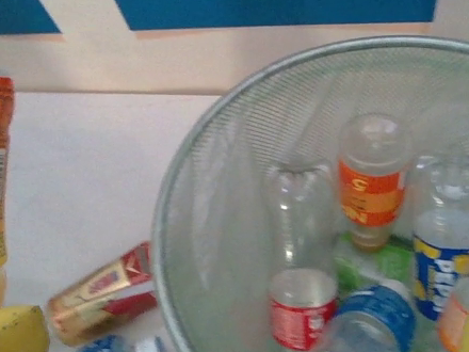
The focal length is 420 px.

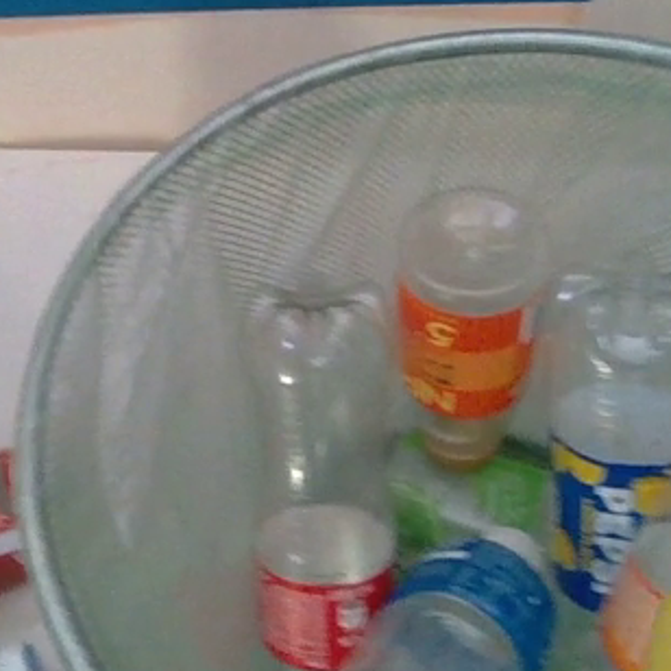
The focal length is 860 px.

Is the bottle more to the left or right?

right

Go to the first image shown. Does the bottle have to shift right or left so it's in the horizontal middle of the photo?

left

